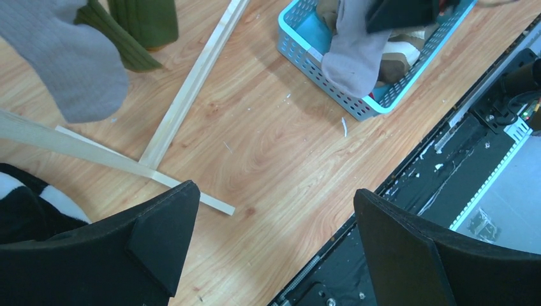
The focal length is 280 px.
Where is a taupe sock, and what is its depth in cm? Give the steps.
Location: (352, 60)
Endpoints: (332, 40), (381, 54)
Span in pixels = √((381 - 332)² + (54 - 40)²) = 51 px
Real span ≈ 7.1 cm
Depth = focal length × real span / span in pixels = 280 × 7.1 / 51 = 39.0 cm
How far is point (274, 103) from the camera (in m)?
0.452
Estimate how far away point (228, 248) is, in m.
0.402
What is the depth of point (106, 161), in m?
0.241
